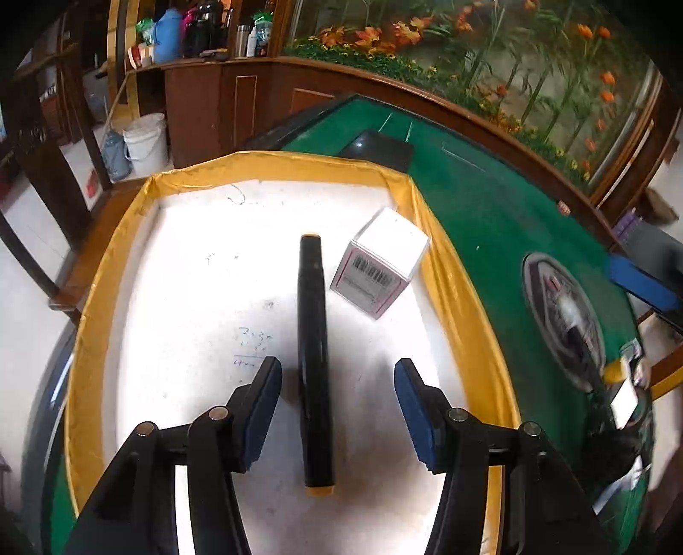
Depth of point 213,149 from the viewer?
1. 56.4 centimeters 2. 114.8 centimeters 3. 80.4 centimeters 4. 39.5 centimeters
Answer:
2
Point 396,219 and point 523,407: distance?
1. 25.7 centimeters 2. 16.6 centimeters
Answer:
2
please estimate depth for point 351,276
1. 12.8 centimeters 2. 8.6 centimeters
Answer:
1
What distance is point 523,407 from the camera at?
1. 29.9 centimeters 2. 14.8 centimeters
Answer:
2
how far away is point 226,320 from the camera in this shot
1. 12.4 centimeters 2. 53.8 centimeters 3. 25.8 centimeters 4. 112.3 centimeters
Answer:
1
Tell which is farther away: point 396,219 or point 263,134.
1. point 396,219 2. point 263,134
Answer:
2
What's the range from the camera to point 369,304?
1. 26.1 centimeters 2. 3.8 centimeters 3. 7.2 centimeters 4. 13.7 centimeters
Answer:
4
Report the point-to-point distance between point 226,320 and point 263,134.
1. 7.7 centimeters 2. 13.6 centimeters 3. 4.3 centimeters 4. 24.3 centimeters
Answer:
4
